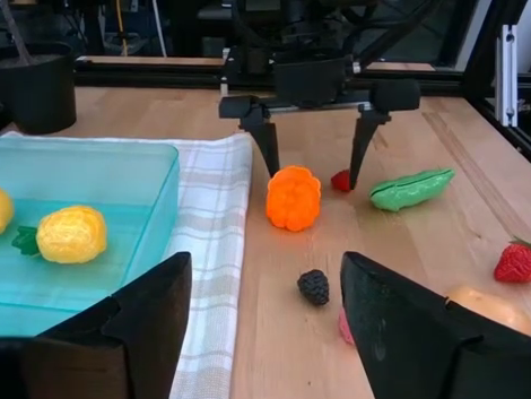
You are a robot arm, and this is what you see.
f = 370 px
Should a stitched panorama frame go on the right or left edge to reveal more space on the side of the gripper opposite the blackberry?
Answer: left
In standard image coordinates, is the x value of the bumpy yellow fruit near (71, 230) greater than half the image width?
Answer: no
Viewing this image upside down (turned, not mirrored), which side of the blackberry is the bumpy yellow fruit near (71, 230) on, left or right?
Answer: right
